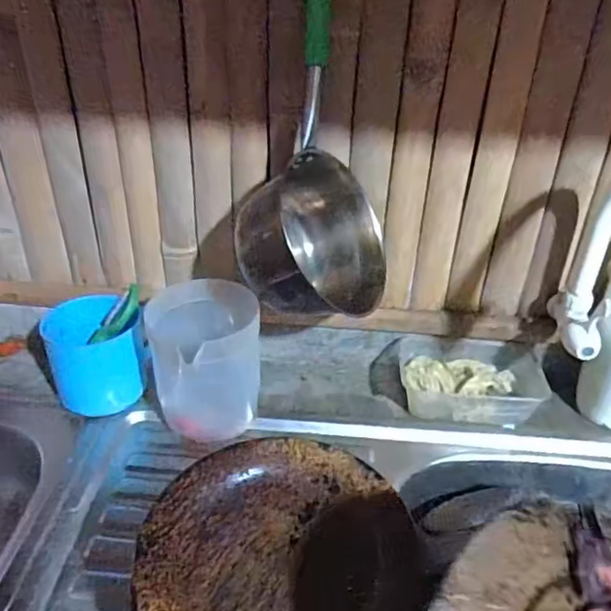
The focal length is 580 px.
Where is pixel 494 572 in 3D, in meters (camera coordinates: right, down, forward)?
(0.097, 0.137, 0.298)

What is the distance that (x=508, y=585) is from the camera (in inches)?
11.66

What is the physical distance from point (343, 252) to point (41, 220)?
383 mm

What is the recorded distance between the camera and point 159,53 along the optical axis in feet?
2.017

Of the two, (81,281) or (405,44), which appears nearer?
(405,44)

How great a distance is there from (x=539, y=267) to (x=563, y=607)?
0.470m

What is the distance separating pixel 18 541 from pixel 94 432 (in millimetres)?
156

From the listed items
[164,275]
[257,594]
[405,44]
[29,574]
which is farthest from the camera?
[164,275]

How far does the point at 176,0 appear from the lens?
585 mm

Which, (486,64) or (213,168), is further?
(213,168)

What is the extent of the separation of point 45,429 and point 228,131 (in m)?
0.418

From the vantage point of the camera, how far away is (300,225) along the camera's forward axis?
2.249 feet

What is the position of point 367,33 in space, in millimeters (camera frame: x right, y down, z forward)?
(63, -275, 588)

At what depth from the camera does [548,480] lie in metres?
0.690

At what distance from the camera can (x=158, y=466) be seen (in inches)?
26.12

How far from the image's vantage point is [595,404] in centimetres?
70.7

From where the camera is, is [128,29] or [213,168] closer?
[128,29]

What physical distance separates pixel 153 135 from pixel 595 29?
47.9cm

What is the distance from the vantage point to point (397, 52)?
0.598m

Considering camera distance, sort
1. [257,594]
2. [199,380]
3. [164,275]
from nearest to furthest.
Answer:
[257,594] < [199,380] < [164,275]

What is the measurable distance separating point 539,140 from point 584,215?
0.344ft

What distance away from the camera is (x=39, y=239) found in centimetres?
74.4

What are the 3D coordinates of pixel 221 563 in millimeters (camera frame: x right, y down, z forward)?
(-59, 182, 409)
